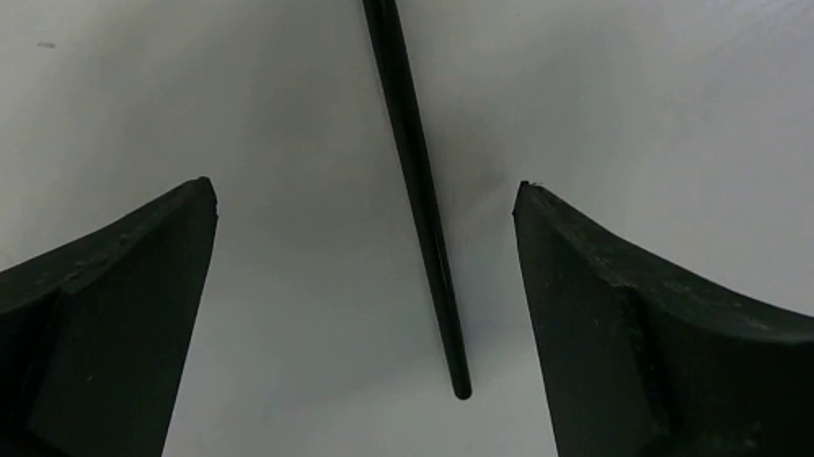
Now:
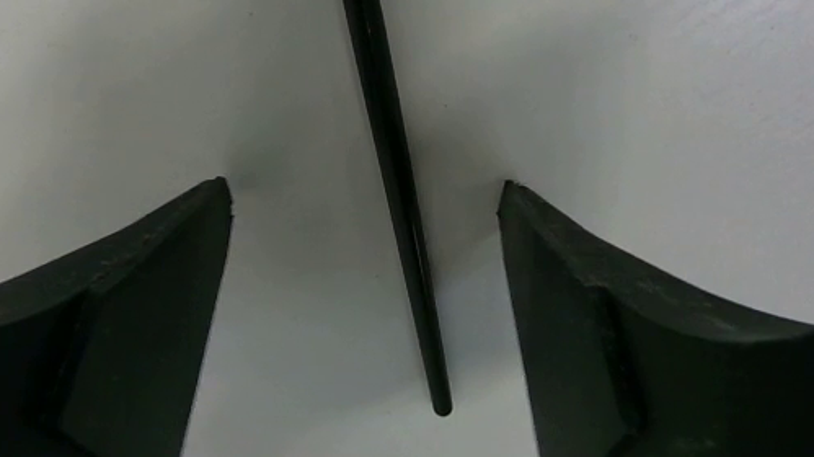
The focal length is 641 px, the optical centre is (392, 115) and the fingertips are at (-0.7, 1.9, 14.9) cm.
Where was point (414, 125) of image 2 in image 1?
[432, 125]
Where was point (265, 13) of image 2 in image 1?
[293, 26]
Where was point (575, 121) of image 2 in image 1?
[581, 119]
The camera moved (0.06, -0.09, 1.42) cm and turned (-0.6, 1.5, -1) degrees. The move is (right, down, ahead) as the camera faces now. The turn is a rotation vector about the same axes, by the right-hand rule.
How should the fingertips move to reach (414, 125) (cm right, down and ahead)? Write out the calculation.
Match in image 1: (432, 125)
Lens distortion: small
Without the rotation = (432, 125) rotated by (0.6, -1.5, 1) degrees = (415, 119)
Parallax in y = 119 - 125 = -6 px, too small to triangulate
Estimated depth ~ 14.5 cm
Right of the camera = (x - centre x) * depth / focal length = (414 - 392) * 14.5 / 641 = 0.5 cm
Down from the camera = (y - centre y) * depth / focal length = (125 - 115) * 14.5 / 641 = 0.2 cm
From the fingertips = (right, down, depth) - fingertips = (0.5, 0.2, 14.5) - (-0.7, 1.9, 14.9) = (1.2, -1.7, -0.4) cm
Between the fingers? maybe
